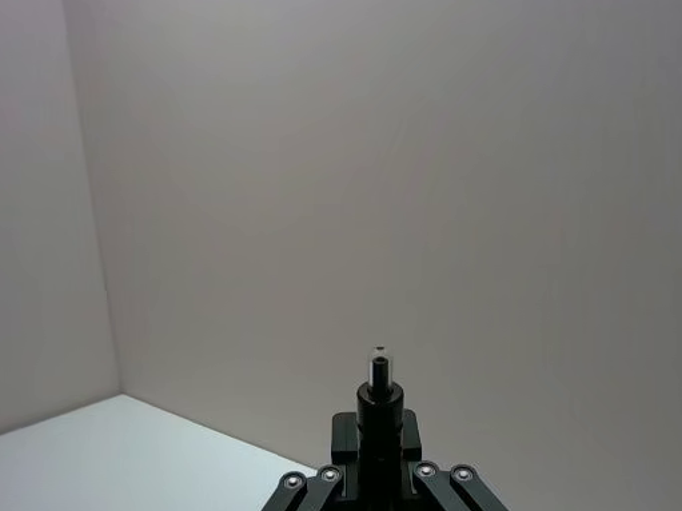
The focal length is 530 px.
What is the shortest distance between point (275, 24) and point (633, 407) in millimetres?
451

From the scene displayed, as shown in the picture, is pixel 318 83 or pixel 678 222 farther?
pixel 318 83

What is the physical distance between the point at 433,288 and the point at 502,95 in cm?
16.7

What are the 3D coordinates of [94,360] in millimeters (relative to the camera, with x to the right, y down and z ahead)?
(-367, 157, 787)

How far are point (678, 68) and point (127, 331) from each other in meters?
0.78

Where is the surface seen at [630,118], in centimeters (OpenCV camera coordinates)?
(18.7, -8.9, 33.3)

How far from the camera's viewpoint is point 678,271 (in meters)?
0.33

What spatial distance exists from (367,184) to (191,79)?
26.5cm

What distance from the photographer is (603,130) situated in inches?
13.57

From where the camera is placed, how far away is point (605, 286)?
360 millimetres

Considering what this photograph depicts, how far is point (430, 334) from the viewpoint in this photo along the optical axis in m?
0.46

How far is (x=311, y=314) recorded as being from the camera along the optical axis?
556 mm

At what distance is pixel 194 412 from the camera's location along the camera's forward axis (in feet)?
2.42

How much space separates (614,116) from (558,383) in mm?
197

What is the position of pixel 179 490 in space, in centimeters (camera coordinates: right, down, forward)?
(-17.7, 25.8, 57.2)

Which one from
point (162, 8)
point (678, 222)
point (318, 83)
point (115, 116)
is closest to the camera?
point (678, 222)

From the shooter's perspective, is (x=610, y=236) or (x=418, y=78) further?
(x=418, y=78)

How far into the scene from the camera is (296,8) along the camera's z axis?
49.1cm

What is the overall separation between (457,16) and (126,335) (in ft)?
2.23

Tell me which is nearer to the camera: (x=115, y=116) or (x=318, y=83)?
(x=318, y=83)

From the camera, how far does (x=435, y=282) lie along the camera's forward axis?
45.1cm

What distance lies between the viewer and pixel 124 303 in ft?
2.67

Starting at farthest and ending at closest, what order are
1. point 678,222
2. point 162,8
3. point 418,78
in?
point 162,8, point 418,78, point 678,222
